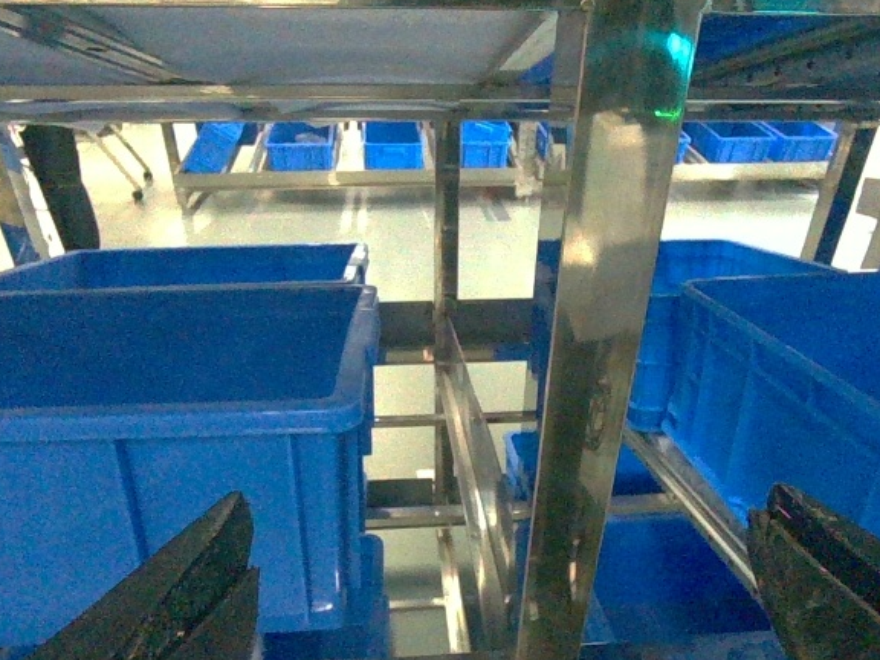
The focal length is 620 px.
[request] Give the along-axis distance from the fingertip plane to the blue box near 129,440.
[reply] 8.2 in
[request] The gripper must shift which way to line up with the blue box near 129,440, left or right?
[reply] left
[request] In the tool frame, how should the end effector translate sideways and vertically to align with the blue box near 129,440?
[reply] left 7.7 in; down 5.9 in
